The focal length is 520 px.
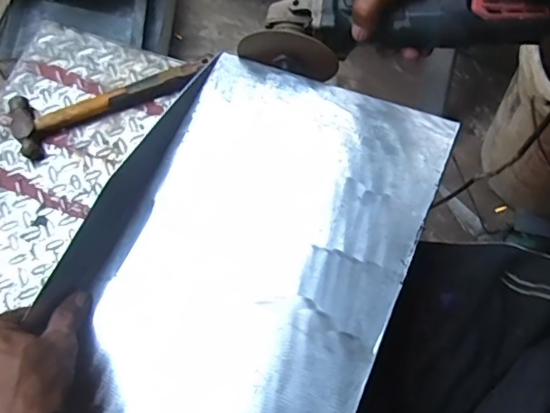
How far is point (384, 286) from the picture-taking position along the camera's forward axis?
1.411 feet

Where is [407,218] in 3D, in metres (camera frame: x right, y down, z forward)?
(0.117, 0.011, 0.451)

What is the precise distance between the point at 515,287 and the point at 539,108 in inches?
15.51

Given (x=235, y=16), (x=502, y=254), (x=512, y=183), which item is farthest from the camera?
(x=235, y=16)

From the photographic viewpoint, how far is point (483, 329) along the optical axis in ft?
1.340

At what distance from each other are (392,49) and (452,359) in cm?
30.9

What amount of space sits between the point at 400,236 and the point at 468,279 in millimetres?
66

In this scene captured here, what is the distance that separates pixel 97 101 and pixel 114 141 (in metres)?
0.064

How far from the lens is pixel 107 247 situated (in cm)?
46.8

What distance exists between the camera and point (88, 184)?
2.523 ft

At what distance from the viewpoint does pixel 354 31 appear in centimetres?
50.0

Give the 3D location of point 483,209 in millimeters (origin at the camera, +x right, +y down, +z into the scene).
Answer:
(405, 7, 989)

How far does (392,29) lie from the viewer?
500 mm

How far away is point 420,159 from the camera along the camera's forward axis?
1.562 feet

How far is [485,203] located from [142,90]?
0.658m

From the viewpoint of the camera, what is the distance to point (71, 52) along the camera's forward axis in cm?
86.0

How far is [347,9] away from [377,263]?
0.796ft

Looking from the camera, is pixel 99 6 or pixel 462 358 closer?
pixel 462 358

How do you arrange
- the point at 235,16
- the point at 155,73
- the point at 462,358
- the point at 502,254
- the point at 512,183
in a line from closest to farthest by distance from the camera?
the point at 462,358
the point at 502,254
the point at 155,73
the point at 512,183
the point at 235,16

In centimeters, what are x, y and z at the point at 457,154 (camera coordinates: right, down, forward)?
(37.1, -10.4, 104.4)

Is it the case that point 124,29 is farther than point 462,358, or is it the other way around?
point 124,29

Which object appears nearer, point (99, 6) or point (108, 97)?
point (108, 97)

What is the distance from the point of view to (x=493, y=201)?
99.5 centimetres
